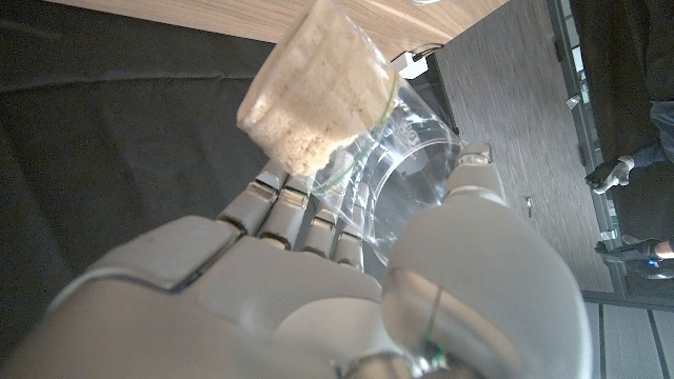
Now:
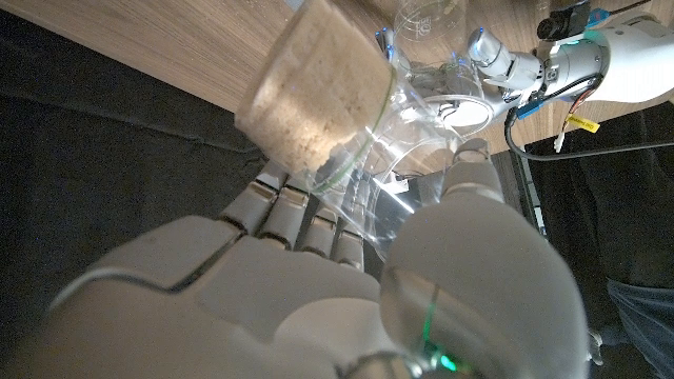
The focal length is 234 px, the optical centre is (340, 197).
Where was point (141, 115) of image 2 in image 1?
[166, 66]
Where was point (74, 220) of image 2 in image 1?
[164, 173]
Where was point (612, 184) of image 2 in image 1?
out of view
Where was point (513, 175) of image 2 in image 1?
[547, 14]
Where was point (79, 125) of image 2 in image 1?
[126, 92]
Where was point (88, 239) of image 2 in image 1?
[181, 184]
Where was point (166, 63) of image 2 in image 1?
[165, 0]
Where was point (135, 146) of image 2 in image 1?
[175, 98]
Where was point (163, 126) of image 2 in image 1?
[187, 72]
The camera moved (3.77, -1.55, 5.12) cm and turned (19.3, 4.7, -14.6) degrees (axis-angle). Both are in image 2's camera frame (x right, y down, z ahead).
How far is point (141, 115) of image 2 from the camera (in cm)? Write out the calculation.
Match in image 1: (166, 66)
Lens distortion: small, but non-square pixels can throw off triangulation
Depth ≈ 37.9 cm
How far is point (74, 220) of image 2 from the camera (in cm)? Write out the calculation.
Match in image 1: (164, 173)
Lens distortion: small
Without the rotation = (164, 173) rotated by (-19.3, -4.7, 14.6) degrees = (137, 204)
Parallax in x = 137 - 74 = 63 px
Pixels from centre = 137 - 340 = -203 px
Depth = (focal length × move right - pixels from centre × move ahead) / parallax = (234 × 3.77 - (-203) × 5.12) / 63 = (882.18 - (-1039.36)) / 63 = 1921.54 / 63 = 30.5 cm
